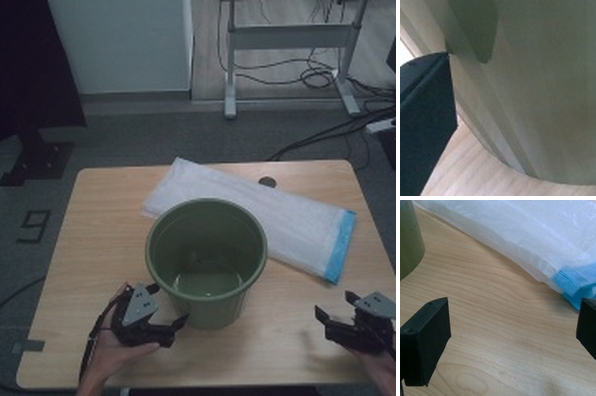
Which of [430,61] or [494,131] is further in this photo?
[494,131]

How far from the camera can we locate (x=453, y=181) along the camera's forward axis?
0.188 meters

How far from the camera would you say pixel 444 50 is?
0.325 ft

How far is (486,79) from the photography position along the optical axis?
0.345ft

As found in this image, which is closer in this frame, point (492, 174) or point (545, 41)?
point (545, 41)

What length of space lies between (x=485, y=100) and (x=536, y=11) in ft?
0.135

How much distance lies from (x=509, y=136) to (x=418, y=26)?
0.065 meters

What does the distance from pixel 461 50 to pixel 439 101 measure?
0.050 ft

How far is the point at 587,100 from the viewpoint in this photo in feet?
0.355

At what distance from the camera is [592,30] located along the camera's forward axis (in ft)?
0.274

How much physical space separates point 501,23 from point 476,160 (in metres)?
0.118

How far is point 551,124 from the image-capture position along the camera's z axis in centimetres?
12.4

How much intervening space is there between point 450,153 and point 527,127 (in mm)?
82

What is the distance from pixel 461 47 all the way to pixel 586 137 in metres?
0.064

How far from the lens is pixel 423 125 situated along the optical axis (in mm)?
86

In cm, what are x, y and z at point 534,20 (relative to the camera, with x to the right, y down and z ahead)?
(1.0, -2.0, 8.4)

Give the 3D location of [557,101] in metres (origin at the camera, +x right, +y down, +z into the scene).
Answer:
(0.021, 0.001, 0.111)

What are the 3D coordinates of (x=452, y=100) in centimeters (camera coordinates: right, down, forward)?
(-1.3, 0.1, 10.2)

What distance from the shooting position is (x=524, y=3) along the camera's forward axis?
8.1cm

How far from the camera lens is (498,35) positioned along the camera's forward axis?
0.303 ft

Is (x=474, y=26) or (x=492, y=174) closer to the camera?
(x=474, y=26)

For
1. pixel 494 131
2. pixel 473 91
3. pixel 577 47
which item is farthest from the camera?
pixel 494 131

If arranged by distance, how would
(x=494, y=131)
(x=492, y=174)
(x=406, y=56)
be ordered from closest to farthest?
1. (x=494, y=131)
2. (x=492, y=174)
3. (x=406, y=56)
